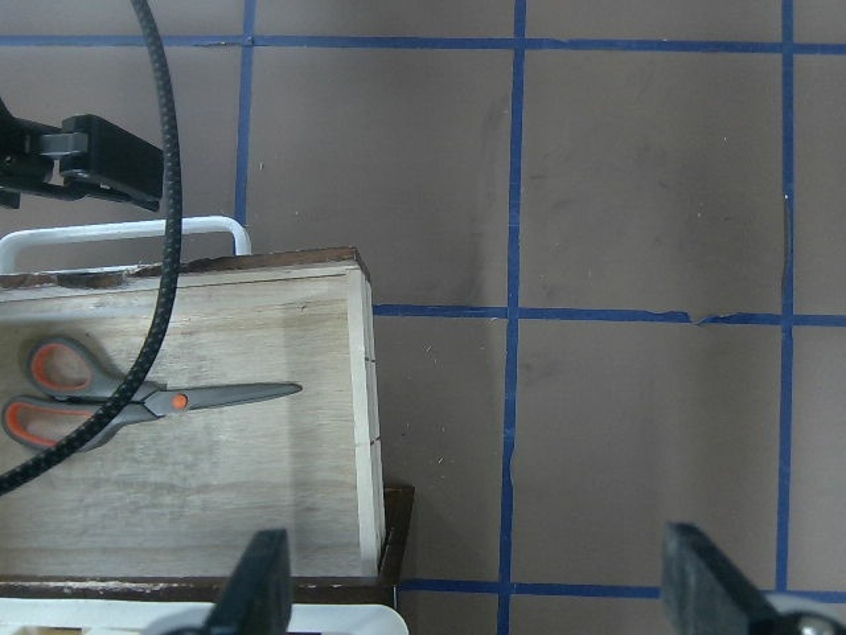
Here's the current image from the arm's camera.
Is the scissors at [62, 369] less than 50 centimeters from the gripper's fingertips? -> Yes.
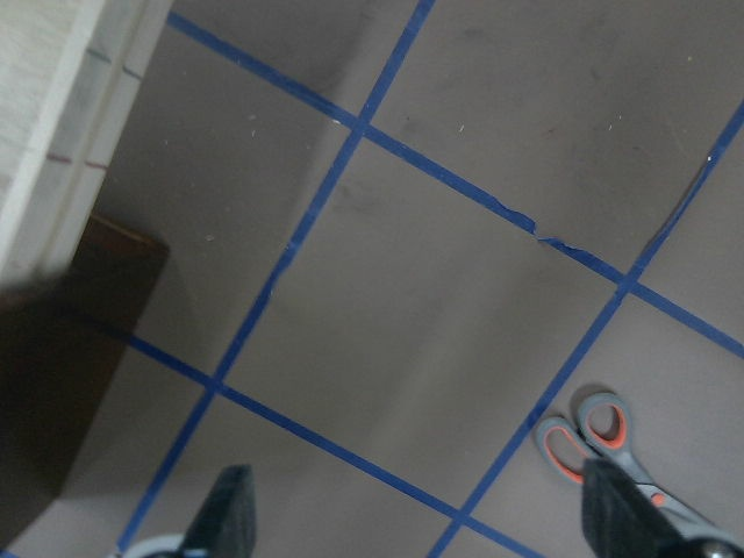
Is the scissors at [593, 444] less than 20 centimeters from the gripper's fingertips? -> No.
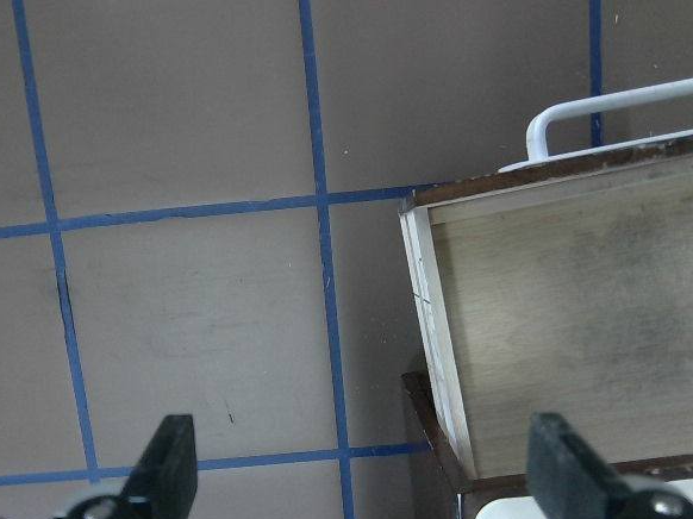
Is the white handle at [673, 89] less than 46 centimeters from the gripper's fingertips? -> Yes.
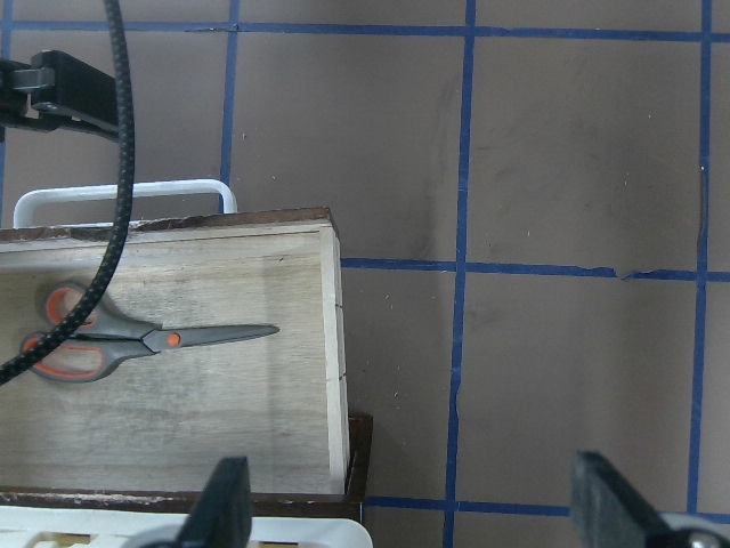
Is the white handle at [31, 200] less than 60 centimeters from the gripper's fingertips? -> Yes.
